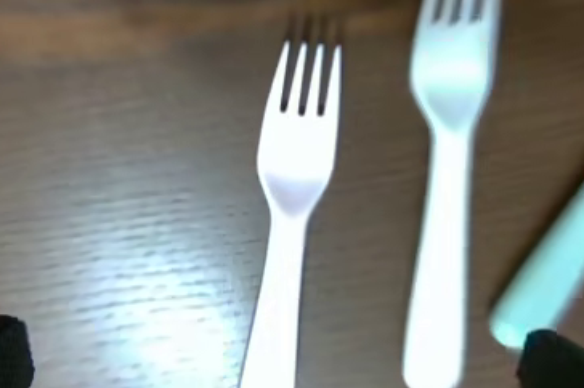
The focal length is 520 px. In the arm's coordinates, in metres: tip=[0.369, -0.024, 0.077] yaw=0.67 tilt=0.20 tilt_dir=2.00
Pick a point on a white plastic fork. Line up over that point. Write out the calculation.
White plastic fork: at (458, 21)
Where the gripper would land: (258, 212)
Offset right in the image ≈ 0.064 m
Offset up in the image ≈ 0.066 m
Image right, in the arm's axes = (cos(yaw), sin(yaw)) = (cos(0.67), sin(0.67)) = (0.784, 0.621)
Image up, in the arm's axes = (-sin(yaw), cos(yaw)) = (-0.621, 0.784)
Move = offset right · image right + offset up · image up = 0.064 · (0.784, 0.621) + 0.066 · (-0.621, 0.784) = (0.009, 0.091) m
Target = tip + move = (0.369, -0.024) + (0.009, 0.091) = (0.378, 0.067) m
Distance to move = √(0.009² + 0.091²) = 0.091 m
Already lined up (within 0.02 m)? 0.091 ≥ 0.02, so no
